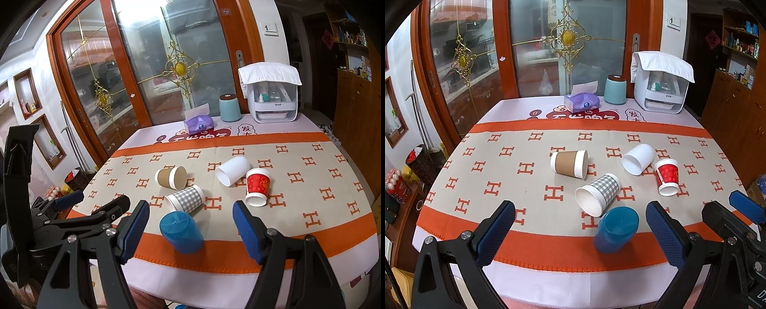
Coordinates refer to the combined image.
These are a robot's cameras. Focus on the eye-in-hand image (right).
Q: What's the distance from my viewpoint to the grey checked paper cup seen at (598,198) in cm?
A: The grey checked paper cup seen at (598,198) sits about 28.4 centimetres away.
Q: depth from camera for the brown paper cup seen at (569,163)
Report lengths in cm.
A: Roughly 37.1 centimetres from the viewpoint.
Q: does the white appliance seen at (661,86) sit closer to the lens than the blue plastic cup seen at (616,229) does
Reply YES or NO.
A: NO
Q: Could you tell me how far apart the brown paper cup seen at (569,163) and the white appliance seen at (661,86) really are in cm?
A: Approximately 59.5 centimetres.
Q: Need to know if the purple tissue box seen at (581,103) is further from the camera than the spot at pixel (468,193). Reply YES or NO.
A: YES
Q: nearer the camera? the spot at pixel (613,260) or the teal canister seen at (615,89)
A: That's the spot at pixel (613,260).
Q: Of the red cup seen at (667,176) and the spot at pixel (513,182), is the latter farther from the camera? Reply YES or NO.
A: YES
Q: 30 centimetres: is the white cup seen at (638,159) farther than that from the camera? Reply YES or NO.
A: YES
